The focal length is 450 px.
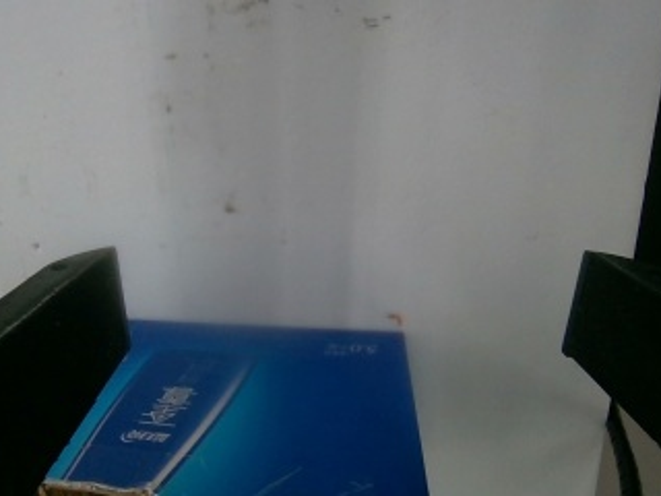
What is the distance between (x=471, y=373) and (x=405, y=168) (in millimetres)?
150

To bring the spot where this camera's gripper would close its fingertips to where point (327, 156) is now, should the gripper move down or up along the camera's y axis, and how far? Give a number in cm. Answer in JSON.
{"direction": "up", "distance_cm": 6.6}

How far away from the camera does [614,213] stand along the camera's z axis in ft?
0.94

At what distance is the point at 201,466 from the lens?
0.603ft

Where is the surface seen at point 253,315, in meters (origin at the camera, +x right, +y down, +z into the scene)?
(-0.056, 0.048, 0.321)

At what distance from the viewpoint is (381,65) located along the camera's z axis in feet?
0.89

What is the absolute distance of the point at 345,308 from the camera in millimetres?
314

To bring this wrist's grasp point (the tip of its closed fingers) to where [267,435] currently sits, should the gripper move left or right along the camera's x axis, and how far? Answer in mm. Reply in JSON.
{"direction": "left", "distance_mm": 31}

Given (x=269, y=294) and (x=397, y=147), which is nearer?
(x=397, y=147)

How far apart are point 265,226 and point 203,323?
89 millimetres

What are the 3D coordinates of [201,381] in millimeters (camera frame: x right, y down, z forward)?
(-73, 75, 248)

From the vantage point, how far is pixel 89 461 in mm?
183

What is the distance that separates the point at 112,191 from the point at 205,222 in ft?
0.23

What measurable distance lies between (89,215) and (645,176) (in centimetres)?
36.3

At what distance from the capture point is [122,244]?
31.5cm

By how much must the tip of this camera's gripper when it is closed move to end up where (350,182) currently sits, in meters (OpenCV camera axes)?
(0.010, -0.050, 0.178)

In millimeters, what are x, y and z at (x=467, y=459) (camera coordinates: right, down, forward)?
(101, 156, 337)

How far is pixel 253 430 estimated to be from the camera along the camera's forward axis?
20.7 cm

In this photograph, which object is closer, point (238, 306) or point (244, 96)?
point (244, 96)

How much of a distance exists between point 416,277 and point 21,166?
0.950 ft

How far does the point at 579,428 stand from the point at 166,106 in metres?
0.36

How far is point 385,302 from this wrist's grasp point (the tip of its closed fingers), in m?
0.20

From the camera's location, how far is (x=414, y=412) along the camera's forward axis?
22.7cm

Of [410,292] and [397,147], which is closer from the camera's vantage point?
[397,147]

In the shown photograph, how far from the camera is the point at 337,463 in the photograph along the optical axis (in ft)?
0.62
